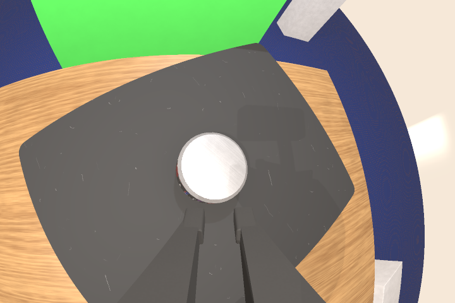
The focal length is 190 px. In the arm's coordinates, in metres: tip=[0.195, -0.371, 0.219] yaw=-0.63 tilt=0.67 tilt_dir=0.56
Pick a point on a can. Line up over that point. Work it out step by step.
Can: pixel (211, 168)
Going straight down, the gripper lands at: (184, 209)
Error right in the picture ≈ 0.026 m
Error up in the picture ≈ 0.047 m
Picture right, in the arm's axes = (cos(yaw), sin(yaw)) = (cos(-0.63), sin(-0.63)) = (0.808, -0.589)
Picture up, in the arm's axes = (-sin(yaw), cos(yaw)) = (0.589, 0.808)
Move = error right × picture right + error up × picture up = 0.026 × (0.808, -0.589) + 0.047 × (0.589, 0.808) = (0.049, 0.023) m
Goal = tip + move = (0.195, -0.371) + (0.049, 0.023) = (0.244, -0.348) m
Length of the move = √(0.049² + 0.023²) = 0.054 m
Lined up before the move (within 0.02 m)? 0.054 ≥ 0.02, so no
